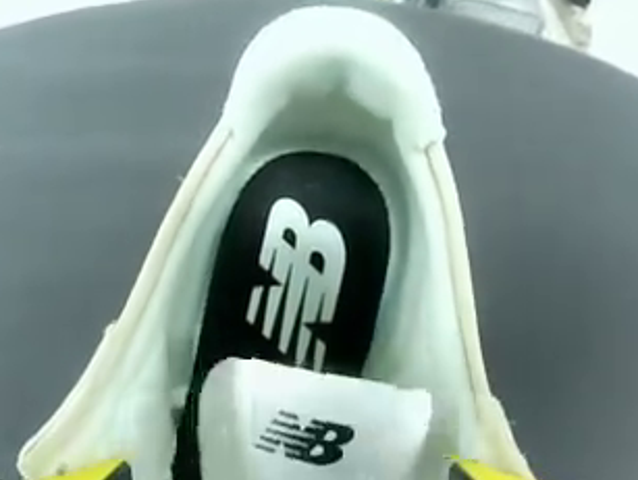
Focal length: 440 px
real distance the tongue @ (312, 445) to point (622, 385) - 7.0 inches.
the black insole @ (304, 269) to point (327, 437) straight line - 2.2 inches.
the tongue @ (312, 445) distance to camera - 4.2 inches.
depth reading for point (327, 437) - 4.2 inches.
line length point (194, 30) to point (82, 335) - 7.2 inches.
